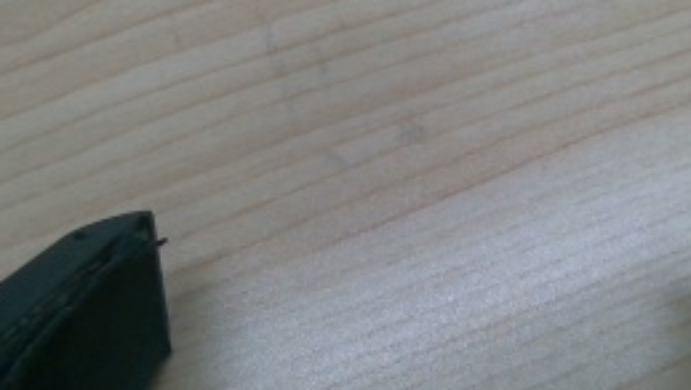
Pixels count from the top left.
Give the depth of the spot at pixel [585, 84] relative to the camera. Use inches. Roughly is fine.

5 inches

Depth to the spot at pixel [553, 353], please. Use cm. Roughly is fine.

9 centimeters

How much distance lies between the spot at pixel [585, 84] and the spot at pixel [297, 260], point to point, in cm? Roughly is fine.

7 centimeters

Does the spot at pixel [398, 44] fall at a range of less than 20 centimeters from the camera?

Yes

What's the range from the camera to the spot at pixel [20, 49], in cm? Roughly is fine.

13 centimeters

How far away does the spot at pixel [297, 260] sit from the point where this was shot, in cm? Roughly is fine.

10 centimeters

